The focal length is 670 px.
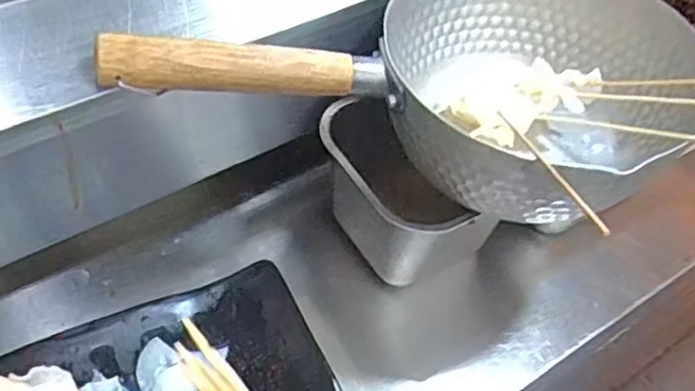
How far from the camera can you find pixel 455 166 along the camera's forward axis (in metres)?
0.39

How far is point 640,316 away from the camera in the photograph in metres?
1.26

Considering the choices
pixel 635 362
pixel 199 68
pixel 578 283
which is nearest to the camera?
pixel 199 68

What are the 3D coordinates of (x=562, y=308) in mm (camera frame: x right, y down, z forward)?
(162, 86, 519)

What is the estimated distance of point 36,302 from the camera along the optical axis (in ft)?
1.58

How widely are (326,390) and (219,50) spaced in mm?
223

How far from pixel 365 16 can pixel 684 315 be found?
1.10 meters

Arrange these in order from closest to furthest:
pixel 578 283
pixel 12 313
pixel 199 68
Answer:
pixel 199 68
pixel 12 313
pixel 578 283

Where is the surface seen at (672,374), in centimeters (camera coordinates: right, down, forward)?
(60.1, 33.3, 127.9)

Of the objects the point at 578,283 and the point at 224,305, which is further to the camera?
the point at 578,283

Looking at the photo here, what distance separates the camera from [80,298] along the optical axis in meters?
0.49

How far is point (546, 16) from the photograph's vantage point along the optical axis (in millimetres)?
503

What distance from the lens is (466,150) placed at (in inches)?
14.70

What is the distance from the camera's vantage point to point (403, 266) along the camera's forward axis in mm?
489

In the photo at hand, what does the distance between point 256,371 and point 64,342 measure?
0.13 meters

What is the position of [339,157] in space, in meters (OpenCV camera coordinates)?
(-0.006, -0.026, 0.459)

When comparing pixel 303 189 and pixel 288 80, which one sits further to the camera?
pixel 303 189

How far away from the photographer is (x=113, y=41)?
1.141 feet

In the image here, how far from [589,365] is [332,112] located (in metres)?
0.93

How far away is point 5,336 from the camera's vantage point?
46.0cm

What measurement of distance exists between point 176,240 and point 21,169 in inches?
5.00

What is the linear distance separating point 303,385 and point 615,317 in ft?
0.83
